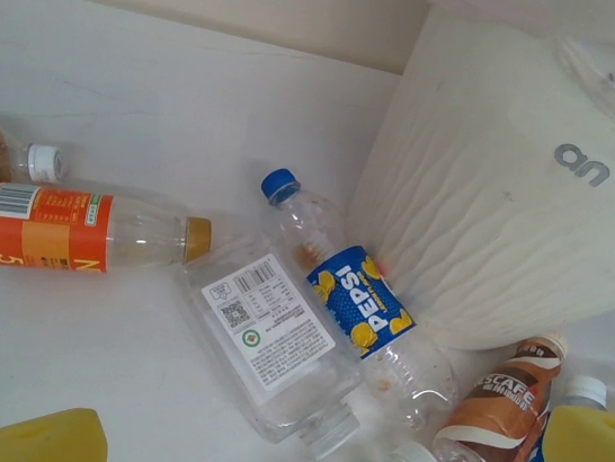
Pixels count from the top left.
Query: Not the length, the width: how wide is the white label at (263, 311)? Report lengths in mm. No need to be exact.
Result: 58
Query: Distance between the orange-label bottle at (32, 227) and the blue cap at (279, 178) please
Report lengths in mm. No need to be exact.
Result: 183
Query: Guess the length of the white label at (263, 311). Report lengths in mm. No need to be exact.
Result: 86
